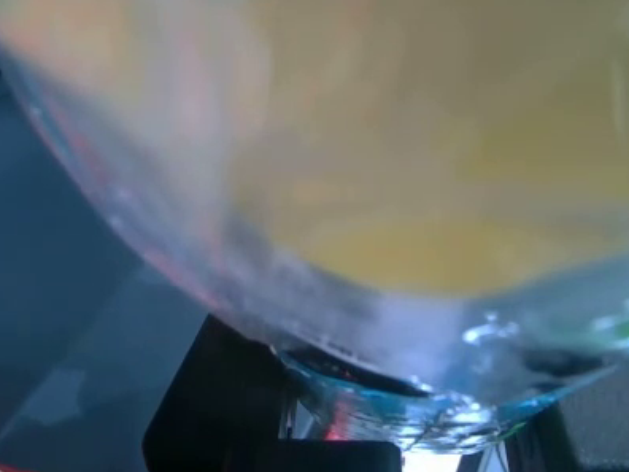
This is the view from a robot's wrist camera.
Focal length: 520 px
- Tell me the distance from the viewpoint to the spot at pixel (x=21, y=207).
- Close to 31.6 cm.
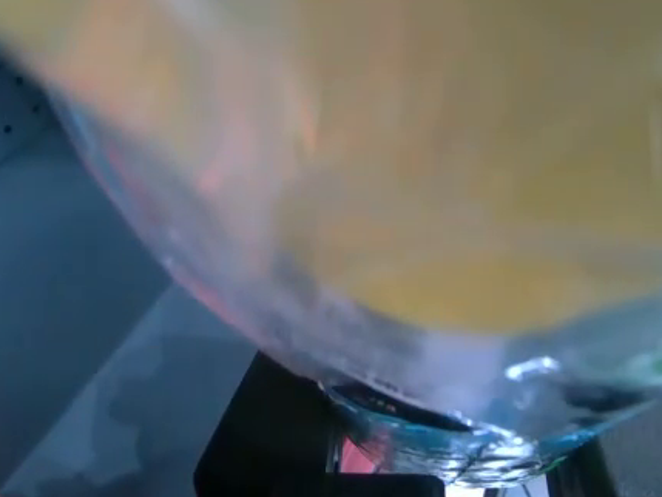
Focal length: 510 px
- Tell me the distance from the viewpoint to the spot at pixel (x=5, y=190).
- Close to 35.4 cm.
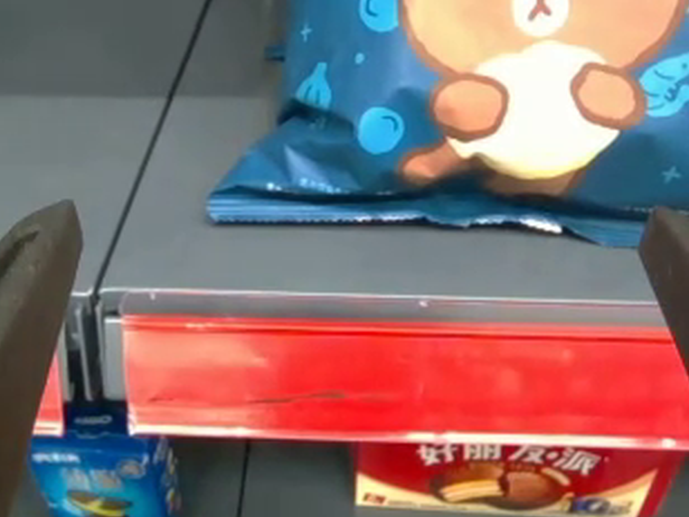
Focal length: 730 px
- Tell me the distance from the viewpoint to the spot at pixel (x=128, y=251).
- Close to 24.3 cm.
